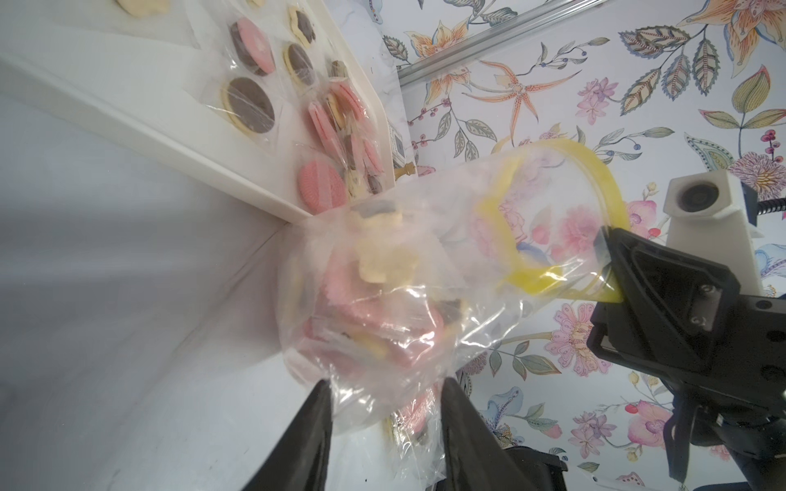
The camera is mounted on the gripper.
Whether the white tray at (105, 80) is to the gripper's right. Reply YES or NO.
NO
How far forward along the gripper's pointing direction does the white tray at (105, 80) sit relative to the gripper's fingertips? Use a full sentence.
Depth-wise, along the approach, the white tray at (105, 80) lies in front of the fingers by 5.4 cm.
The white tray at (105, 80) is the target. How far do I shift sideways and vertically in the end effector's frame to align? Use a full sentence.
The in-plane displacement from the gripper axis to the white tray at (105, 80) amounts to 10.6 cm to the left and 9.1 cm up.
